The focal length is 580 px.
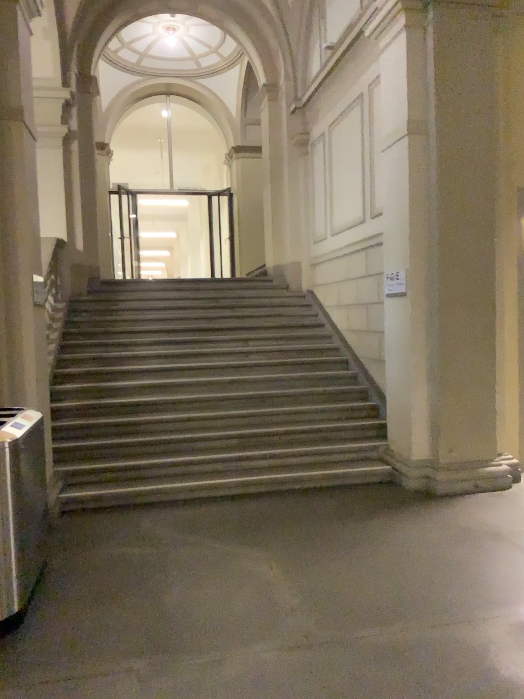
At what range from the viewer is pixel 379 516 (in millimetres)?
4422

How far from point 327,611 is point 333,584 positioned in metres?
0.30

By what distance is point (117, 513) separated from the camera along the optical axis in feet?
15.2

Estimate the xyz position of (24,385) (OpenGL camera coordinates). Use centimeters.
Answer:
(-186, -29, -452)

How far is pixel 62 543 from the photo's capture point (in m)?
4.06

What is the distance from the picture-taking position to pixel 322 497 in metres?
4.92

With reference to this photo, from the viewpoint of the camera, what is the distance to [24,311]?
4.47 meters

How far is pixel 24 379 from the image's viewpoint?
4516mm

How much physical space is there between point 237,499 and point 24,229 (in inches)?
108

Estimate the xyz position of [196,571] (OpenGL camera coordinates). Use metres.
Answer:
(-0.41, -1.37, -3.57)

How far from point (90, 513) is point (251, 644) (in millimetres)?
2283

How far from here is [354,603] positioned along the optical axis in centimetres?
313

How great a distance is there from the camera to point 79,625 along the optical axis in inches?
118

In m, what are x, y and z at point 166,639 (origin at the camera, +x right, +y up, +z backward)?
(-0.47, -1.43, -2.85)

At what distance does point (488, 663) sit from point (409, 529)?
1.55 m

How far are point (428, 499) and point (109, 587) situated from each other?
2634 mm

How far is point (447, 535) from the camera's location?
400 centimetres
